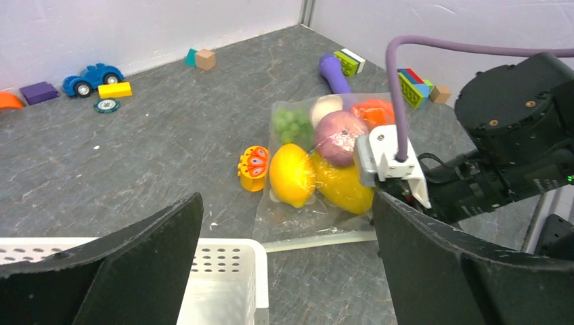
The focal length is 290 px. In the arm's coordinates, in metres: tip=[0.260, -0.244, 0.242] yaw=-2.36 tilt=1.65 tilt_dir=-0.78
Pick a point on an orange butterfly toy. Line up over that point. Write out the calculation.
Orange butterfly toy: pixel (252, 167)
Going straight down, the gripper lands at: (266, 301)
Error right in the picture ≈ -0.028 m
Error up in the picture ≈ 0.198 m
Picture right, in the arm's axes = (cos(yaw), sin(yaw)) = (cos(-2.36), sin(-2.36)) = (-0.710, -0.704)
Picture up, in the arm's axes = (-sin(yaw), cos(yaw)) = (0.704, -0.710)
Move = error right × picture right + error up × picture up = -0.028 × (-0.710, -0.704) + 0.198 × (0.704, -0.710) = (0.159, -0.121) m
New position = tip + move = (0.260, -0.244) + (0.159, -0.121) = (0.419, -0.365) m
Length of the move = √(0.159² + (-0.121)²) = 0.200 m
Lined up before moving (within 0.02 m)? 0.200 ≥ 0.02, so no
